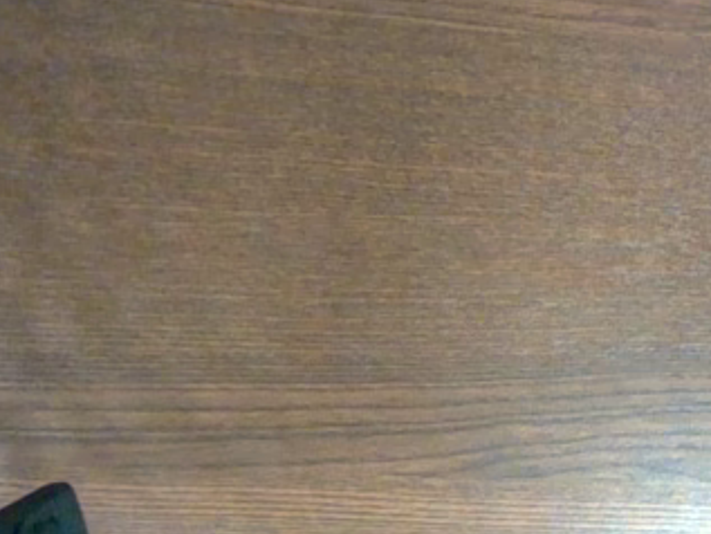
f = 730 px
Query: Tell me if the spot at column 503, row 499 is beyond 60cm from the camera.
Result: no
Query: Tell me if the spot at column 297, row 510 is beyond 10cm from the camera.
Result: yes
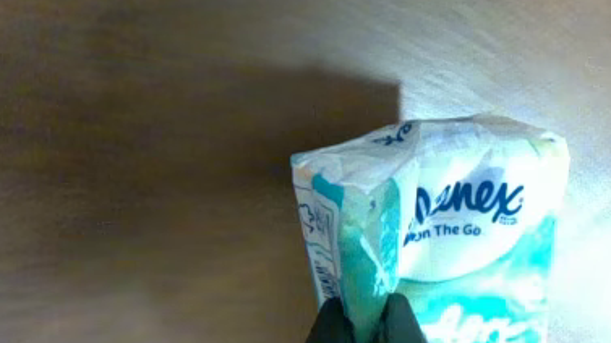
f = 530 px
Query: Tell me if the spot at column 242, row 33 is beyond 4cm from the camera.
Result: yes
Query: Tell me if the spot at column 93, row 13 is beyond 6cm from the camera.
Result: yes
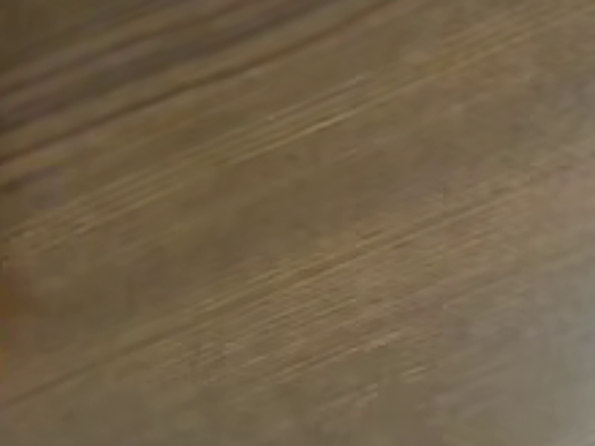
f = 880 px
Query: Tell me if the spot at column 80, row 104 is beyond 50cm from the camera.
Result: no
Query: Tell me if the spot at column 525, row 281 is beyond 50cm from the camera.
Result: no
